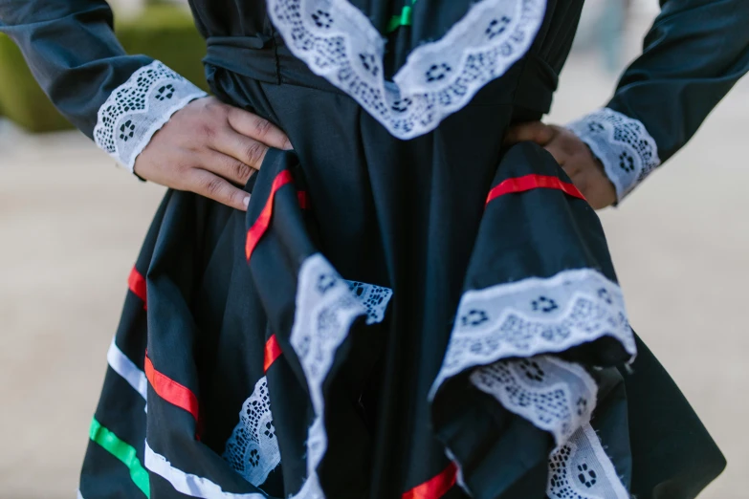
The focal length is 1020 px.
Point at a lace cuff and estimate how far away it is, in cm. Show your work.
Pixel: (141, 111)
Edge pixels: (101, 148), (178, 75)
Size in the image = √((178 − 101)² + (148 − 75)²) = 106 px
True size ≈ 9.5 cm
Distance from the camera = focal length × true size ÷ size in the image = 1020 × 9.5 ÷ 106 = 91.4 cm
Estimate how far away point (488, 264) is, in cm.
75.0
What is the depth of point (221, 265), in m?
0.90
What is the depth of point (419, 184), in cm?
81.0
